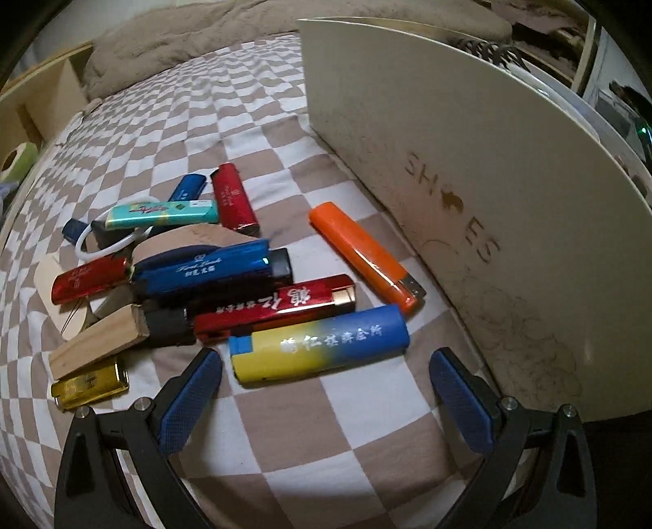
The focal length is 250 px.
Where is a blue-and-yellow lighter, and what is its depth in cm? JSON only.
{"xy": [320, 344], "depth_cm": 10.3}
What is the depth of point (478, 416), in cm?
6.2
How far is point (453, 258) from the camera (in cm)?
11.1
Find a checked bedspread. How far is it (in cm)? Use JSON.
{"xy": [253, 102], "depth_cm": 25.8}
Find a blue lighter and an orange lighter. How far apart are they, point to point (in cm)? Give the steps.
Blue lighter: pixel (204, 267), depth ≈ 11.2 cm
Orange lighter: pixel (363, 254), depth ≈ 13.1 cm
Difference across the image ≈ 7.9 cm
Depth difference = 13.1 - 11.2 = 1.9 cm
Straight-line distance = √(difference across the image² + depth difference²) = √(7.9² + 1.9²) = 8.1 cm
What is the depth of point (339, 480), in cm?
8.1
